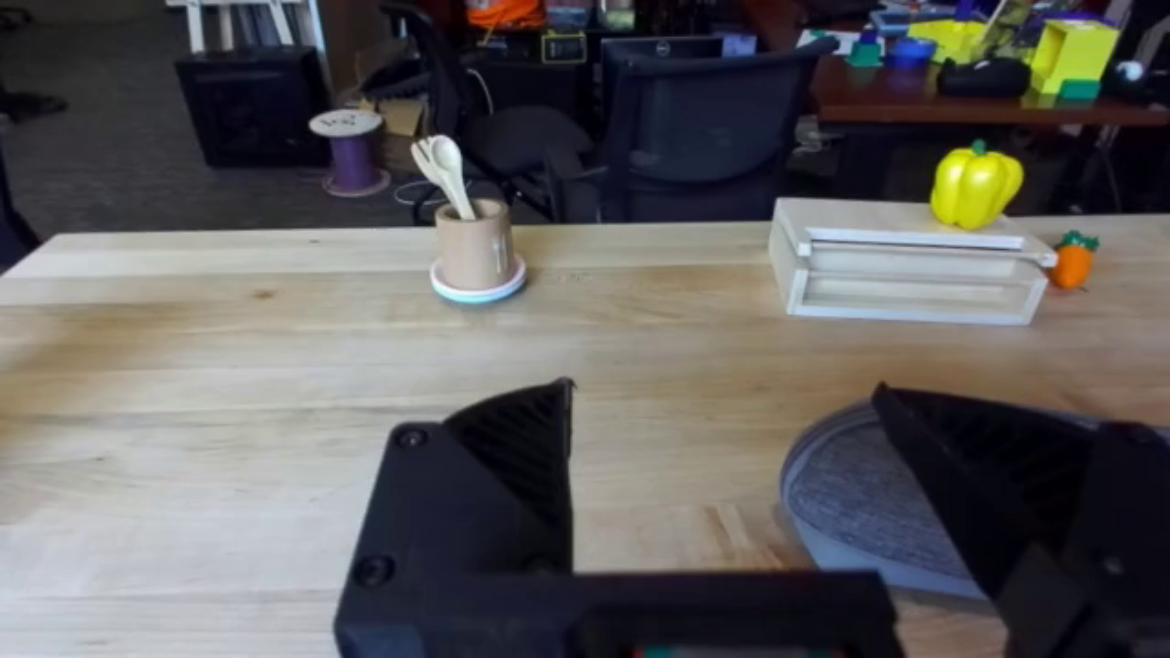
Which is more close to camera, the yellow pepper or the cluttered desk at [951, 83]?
the yellow pepper
